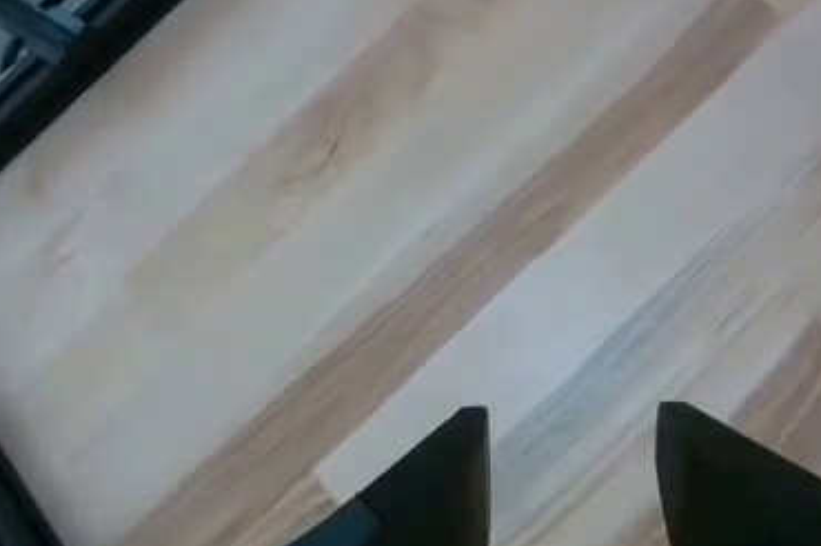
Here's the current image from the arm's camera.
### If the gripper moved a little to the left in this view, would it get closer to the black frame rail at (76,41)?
Yes

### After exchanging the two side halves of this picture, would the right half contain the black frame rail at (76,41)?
Yes

